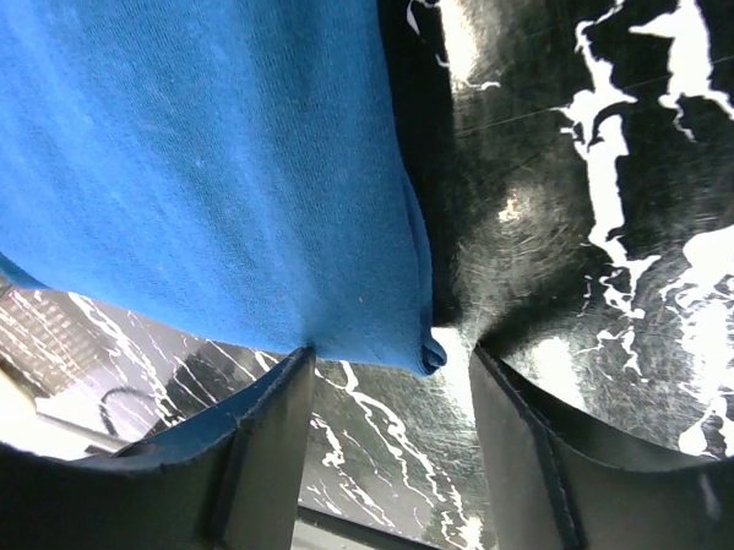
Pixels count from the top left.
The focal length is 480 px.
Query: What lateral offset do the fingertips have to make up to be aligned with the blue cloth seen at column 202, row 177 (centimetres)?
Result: left: 4.5 centimetres
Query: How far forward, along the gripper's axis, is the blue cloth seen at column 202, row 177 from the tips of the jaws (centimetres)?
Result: 1.5 centimetres
